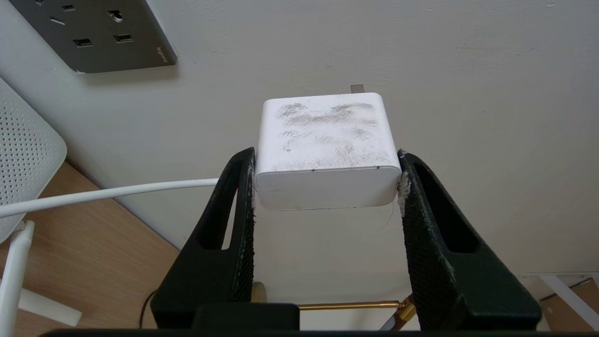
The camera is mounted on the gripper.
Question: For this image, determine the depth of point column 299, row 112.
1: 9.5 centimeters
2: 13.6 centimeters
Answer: 2

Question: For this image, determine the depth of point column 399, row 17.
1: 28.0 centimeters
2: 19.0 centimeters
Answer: 2

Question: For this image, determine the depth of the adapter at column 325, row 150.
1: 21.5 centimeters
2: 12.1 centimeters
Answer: 2

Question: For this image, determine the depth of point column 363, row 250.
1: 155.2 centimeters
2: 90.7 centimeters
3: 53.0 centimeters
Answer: 3

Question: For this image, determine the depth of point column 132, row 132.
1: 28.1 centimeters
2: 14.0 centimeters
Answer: 1

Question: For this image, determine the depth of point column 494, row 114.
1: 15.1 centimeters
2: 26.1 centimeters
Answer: 2

